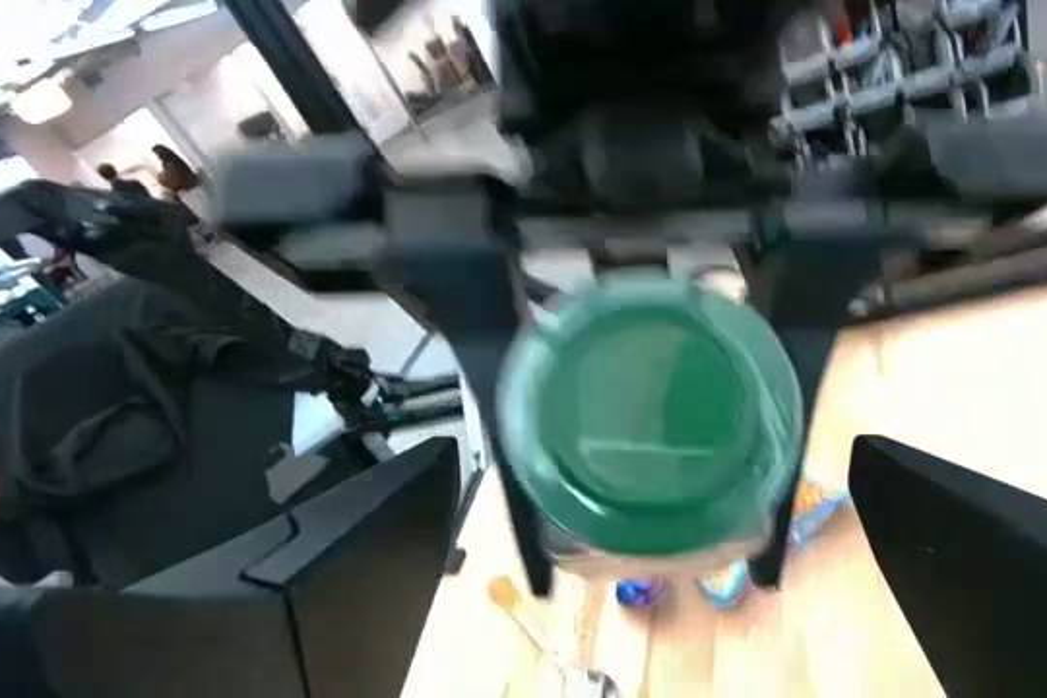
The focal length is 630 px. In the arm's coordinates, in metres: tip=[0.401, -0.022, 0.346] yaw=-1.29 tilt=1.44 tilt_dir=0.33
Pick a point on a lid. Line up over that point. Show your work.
Lid: pixel (648, 406)
Where the gripper would land: (653, 459)
Offset right in the picture ≈ 0.004 m
Offset up in the picture ≈ -0.007 m (measured in the arm's xy plane; from this camera angle, the point appears above the landing spot)
Picture right, in the arm's axes = (cos(yaw), sin(yaw)) = (cos(-1.29), sin(-1.29)) = (0.277, -0.961)
Picture up, in the arm's axes = (-sin(yaw), cos(yaw)) = (0.961, 0.277)
Move = offset right * picture right + offset up * picture up = 0.004 * (0.277, -0.961) + (-0.007) * (0.961, 0.277) = (-0.006, -0.006) m
Goal = tip + move = (0.401, -0.022) + (-0.006, -0.006) = (0.395, -0.028) m
Length of the move = sqrt((-0.006)^2 + (-0.006)^2) = 0.008 m
Already lined up (within 0.02 m)? 0.008 < 0.02, so yes
